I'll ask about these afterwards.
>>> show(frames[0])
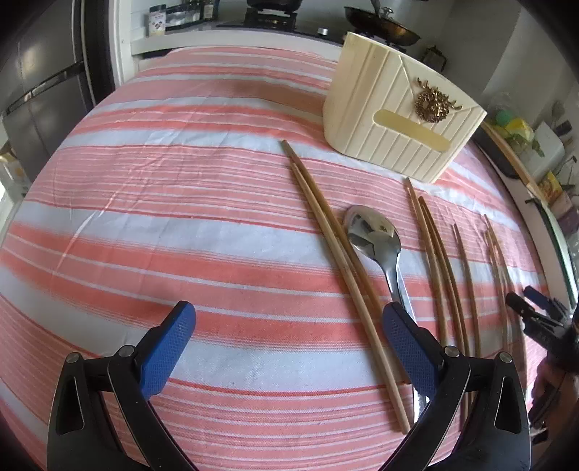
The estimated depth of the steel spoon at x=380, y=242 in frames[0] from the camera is 15.1cm.
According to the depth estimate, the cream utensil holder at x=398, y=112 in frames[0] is 16.5cm from the camera.
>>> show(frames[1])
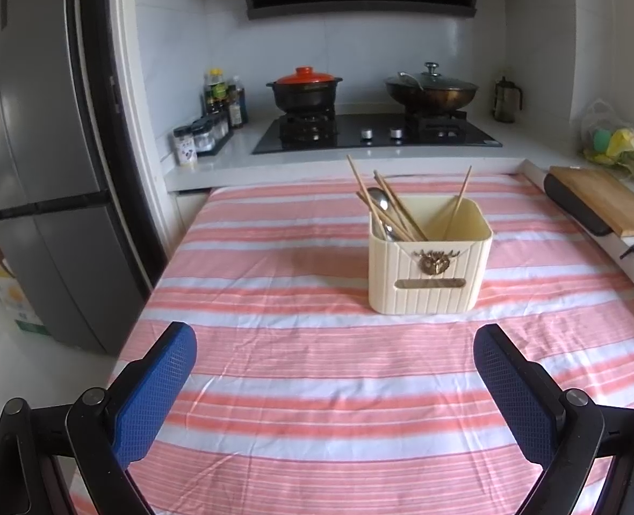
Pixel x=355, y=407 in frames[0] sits 10.3cm from the camera.
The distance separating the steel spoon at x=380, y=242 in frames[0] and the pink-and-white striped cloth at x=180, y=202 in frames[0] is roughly 15.0cm.
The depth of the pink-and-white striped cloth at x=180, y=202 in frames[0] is 15.2cm.
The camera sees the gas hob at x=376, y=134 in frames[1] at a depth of 96.8cm.
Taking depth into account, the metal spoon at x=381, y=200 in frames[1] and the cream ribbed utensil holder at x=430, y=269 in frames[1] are 13.5cm apart.
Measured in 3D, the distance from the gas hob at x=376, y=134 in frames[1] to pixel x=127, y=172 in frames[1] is 74.0cm.
